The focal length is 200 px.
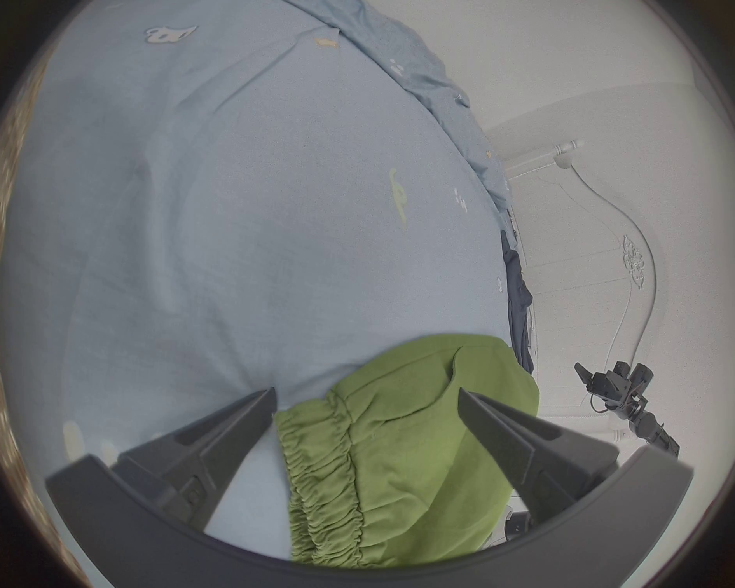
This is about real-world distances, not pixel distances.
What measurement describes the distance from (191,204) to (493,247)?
0.52 meters

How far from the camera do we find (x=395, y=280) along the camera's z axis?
14.0 centimetres

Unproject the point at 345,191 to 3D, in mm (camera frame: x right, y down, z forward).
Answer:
(-14, -65, 121)

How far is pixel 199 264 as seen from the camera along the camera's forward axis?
0.06m

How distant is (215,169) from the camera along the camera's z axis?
68 millimetres

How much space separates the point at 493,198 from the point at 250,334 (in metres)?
0.77

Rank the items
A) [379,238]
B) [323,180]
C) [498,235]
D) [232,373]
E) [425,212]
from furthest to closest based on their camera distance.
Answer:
1. [498,235]
2. [425,212]
3. [379,238]
4. [323,180]
5. [232,373]

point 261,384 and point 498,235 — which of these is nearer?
point 261,384

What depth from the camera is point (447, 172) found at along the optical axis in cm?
28.3

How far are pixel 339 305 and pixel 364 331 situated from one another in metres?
0.02

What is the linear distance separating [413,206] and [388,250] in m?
0.07

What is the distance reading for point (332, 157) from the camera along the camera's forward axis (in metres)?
0.12

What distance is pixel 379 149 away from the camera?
15.8cm

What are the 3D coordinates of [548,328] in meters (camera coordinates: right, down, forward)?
(0.777, 0.145, 0.676)

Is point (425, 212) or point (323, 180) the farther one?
point (425, 212)

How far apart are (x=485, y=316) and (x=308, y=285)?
0.29 m

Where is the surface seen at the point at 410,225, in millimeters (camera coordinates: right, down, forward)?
(37, -60, 168)

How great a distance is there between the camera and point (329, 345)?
0.10 meters

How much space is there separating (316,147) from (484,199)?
0.54 m

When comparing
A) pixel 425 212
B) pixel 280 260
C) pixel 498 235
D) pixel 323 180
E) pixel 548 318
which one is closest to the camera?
pixel 280 260

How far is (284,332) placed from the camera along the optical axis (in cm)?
8.2

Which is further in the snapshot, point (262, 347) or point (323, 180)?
point (323, 180)

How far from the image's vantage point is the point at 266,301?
79 millimetres
